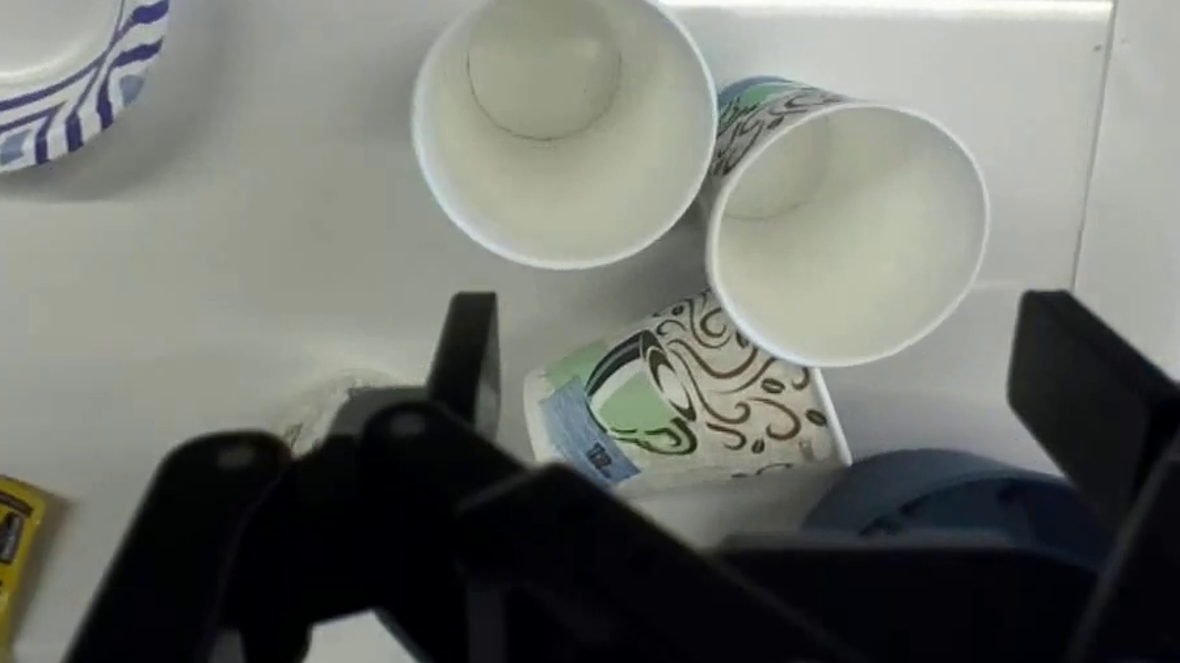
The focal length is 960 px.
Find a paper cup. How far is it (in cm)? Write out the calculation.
Position in the image: (670, 410)
Edge pixels: (526, 410), (819, 374)
Apparent size = sqrt((819 - 526)^2 + (410 - 374)^2) = 295 px
Physical size ≈ 11.6 cm
Depth = focal length * physical size / apparent size = 960 * 11.6 / 295 = 37.7 cm
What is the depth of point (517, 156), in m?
0.376
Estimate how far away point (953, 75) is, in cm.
39.9
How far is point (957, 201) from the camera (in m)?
0.320
